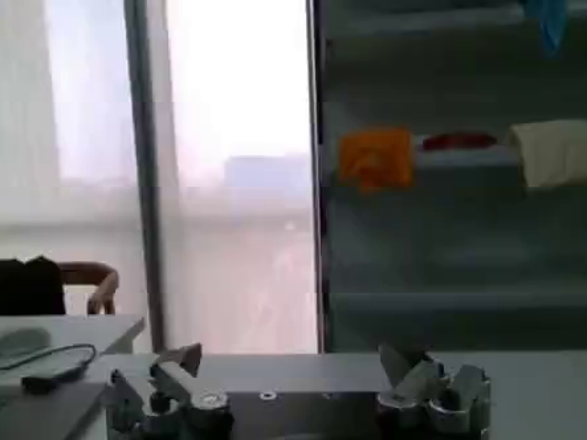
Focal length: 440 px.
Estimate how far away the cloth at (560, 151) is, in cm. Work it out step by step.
Actual size ≈ 15.6 cm
Edge pixels: (557, 120), (563, 183)
Size in pixels = √((563 − 557)² + (183 − 120)²) = 63 px
Distance from the camera = focal length × actual size ÷ size in pixels = 440 × 15.6 ÷ 63 = 109.0 cm
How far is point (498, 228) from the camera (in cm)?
144.7
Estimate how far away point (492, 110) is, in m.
1.422
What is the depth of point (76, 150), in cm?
183.7
